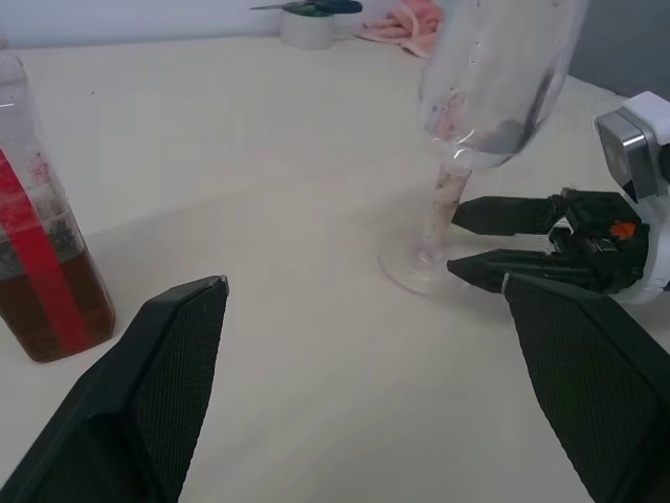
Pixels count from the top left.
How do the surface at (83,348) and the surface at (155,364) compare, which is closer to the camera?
surface at (155,364)

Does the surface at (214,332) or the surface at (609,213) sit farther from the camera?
surface at (609,213)

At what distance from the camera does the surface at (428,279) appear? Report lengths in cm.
28.9

